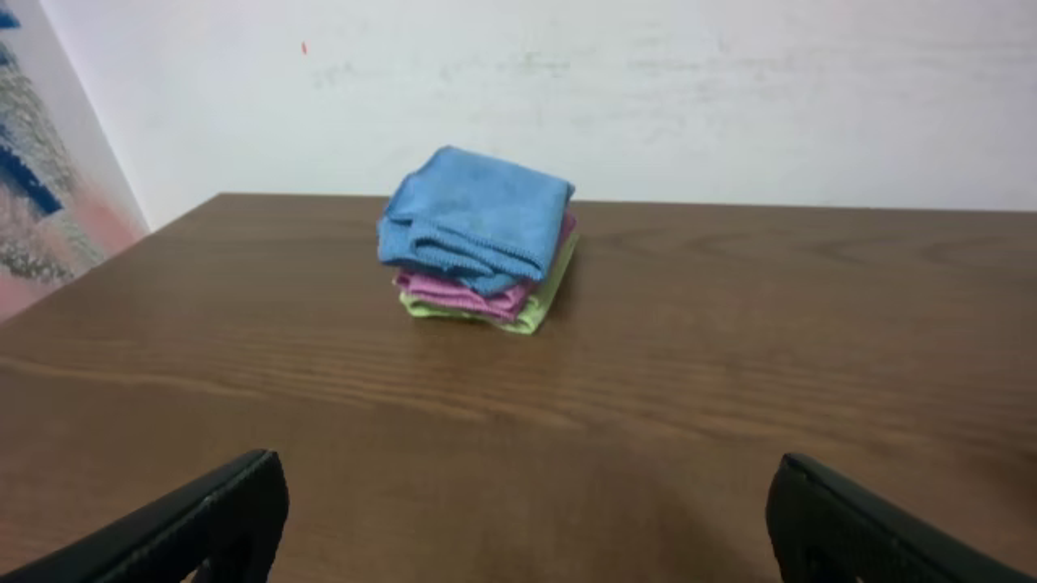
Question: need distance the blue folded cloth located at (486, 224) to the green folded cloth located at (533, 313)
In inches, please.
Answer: 3.0

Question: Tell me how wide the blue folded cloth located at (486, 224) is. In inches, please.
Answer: 5.0

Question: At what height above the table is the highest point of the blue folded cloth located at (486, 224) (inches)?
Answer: 4.1

